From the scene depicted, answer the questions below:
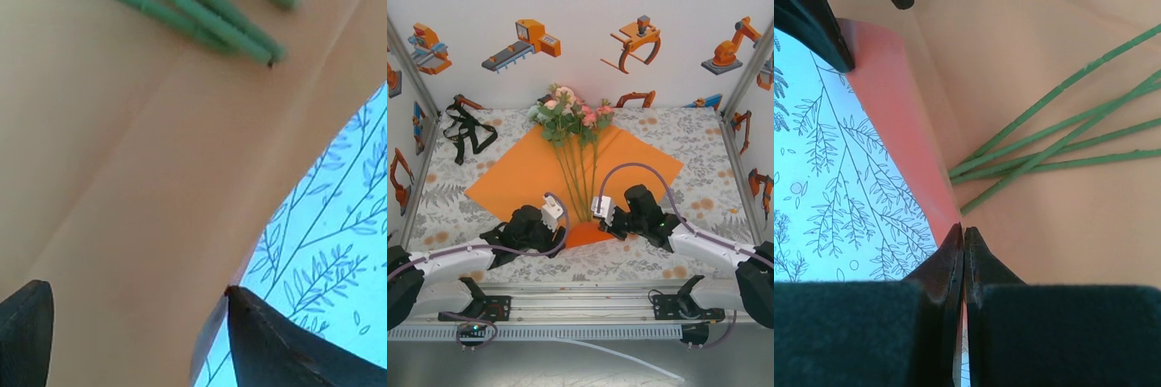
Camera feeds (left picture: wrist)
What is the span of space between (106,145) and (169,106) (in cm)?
2.7

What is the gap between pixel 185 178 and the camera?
0.594 ft

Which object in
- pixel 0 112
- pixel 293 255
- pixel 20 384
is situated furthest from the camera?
pixel 293 255

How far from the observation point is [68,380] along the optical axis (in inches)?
6.54

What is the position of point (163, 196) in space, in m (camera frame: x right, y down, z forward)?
(-0.011, 0.001, 0.179)

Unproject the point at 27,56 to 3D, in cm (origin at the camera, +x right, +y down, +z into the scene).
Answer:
(-5.7, -4.7, 17.2)

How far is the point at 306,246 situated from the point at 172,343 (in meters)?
0.061

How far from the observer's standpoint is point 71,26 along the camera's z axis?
0.176 meters

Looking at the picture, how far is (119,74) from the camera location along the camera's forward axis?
17.9 centimetres

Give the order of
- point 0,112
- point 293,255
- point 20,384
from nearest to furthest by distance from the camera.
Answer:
point 20,384
point 0,112
point 293,255

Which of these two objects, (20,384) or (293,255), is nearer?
(20,384)

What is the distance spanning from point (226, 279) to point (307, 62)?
0.280 ft

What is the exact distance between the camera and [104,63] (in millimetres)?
178

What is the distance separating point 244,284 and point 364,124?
7.6 centimetres

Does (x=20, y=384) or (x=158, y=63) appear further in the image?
(x=158, y=63)

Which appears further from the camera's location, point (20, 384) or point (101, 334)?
point (101, 334)

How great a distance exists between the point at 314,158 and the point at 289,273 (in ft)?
0.143

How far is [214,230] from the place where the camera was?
0.596ft

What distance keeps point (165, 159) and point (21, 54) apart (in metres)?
0.061

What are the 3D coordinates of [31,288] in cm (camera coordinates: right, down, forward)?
(-4.4, 2.6, 13.4)

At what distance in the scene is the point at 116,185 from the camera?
0.176 m

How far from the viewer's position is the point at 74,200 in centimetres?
17.2

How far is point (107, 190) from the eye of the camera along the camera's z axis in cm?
17.5
